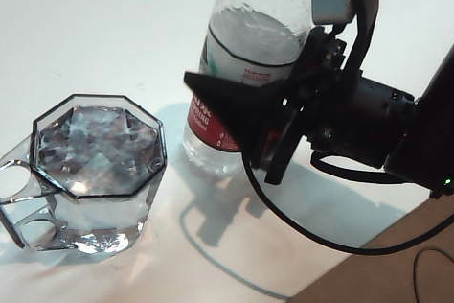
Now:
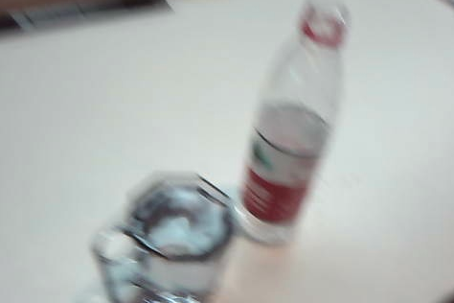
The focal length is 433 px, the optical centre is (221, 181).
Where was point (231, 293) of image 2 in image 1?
[160, 228]
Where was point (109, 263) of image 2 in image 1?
[5, 202]
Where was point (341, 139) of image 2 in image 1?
hidden
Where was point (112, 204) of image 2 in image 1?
[20, 123]
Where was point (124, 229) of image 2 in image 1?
[22, 161]
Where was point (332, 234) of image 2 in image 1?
hidden
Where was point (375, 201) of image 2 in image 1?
hidden
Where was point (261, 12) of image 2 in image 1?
out of view
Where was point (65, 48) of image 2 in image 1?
out of view
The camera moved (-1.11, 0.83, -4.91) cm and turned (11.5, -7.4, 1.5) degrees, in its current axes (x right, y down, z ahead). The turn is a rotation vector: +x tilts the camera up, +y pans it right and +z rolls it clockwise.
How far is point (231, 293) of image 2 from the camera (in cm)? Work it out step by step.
Same point in image 1: (160, 228)
Lens distortion: small
Corrected for the turn = (160, 228) rotated by (-11.5, 7.4, -1.5) degrees = (218, 319)
Disparity in y = 319 − 293 = 26 px
Pixels from centre = 319 − 181 = 138 px
Depth = (focal length × move down − pixels from centre × move ahead) / disparity = (433 × 0.83 − 138 × (-4.91)) / 26 = (359.39 − (-677.58)) / 26 = 1036.97 / 26 = 39.9 cm
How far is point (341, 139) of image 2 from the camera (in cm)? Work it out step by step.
Same point in image 1: hidden, so can't triangulate
Estimated depth ≈ 56.5 cm
